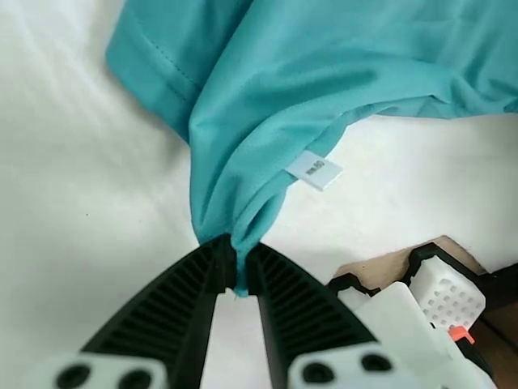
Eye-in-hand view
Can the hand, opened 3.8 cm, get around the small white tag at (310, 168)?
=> yes
